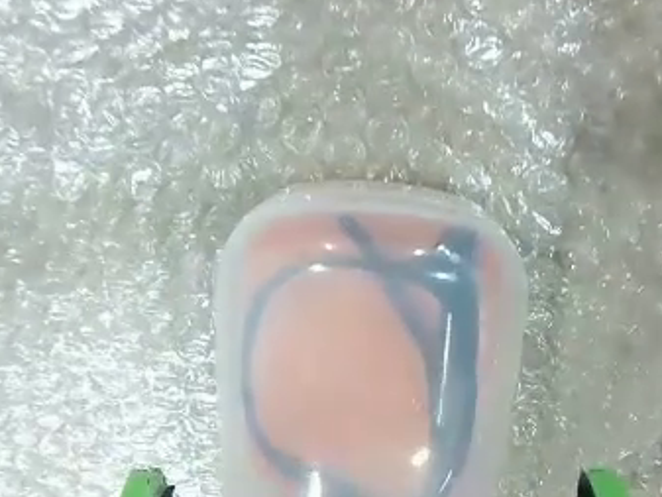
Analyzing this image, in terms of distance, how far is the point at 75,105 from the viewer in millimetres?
149

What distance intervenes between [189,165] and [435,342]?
0.065 meters

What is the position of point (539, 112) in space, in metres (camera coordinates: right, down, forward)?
(0.042, -0.028, 0.139)

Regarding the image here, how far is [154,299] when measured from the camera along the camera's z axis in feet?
0.528

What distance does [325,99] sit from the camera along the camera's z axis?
0.473 ft

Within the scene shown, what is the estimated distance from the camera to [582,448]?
0.153 m

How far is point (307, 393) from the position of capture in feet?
0.485

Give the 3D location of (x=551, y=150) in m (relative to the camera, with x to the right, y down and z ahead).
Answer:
(0.045, -0.021, 0.141)

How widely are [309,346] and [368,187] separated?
0.115 ft

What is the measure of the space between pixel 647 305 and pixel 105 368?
0.420 feet

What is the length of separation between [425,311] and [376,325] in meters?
0.010

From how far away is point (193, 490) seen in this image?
0.175m

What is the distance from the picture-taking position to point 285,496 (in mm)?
156

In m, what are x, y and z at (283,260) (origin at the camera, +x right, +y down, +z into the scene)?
(-0.010, 0.002, 0.142)

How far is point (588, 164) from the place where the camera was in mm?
140

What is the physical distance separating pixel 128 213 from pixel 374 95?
0.060 metres

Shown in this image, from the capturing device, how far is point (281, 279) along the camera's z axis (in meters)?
0.143

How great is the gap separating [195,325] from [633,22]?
117 millimetres
